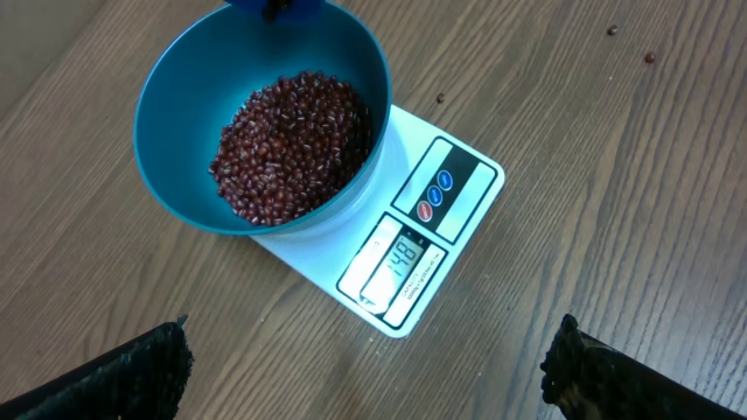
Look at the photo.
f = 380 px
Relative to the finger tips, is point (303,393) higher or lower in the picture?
Point (303,393) is lower in the picture.

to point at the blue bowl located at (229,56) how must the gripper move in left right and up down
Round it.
Needs 11 cm left and 5 cm up to point at the blue bowl.

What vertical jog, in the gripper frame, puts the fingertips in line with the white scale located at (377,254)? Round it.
The up/down offset of the white scale located at (377,254) from the tool axis, in the tool frame, is 8 cm down.

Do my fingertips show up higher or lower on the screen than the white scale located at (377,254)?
In the picture, the fingertips appear lower than the white scale located at (377,254).

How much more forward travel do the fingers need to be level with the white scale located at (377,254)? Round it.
16 cm ahead.

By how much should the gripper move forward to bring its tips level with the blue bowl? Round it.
About 23 cm, forward only.

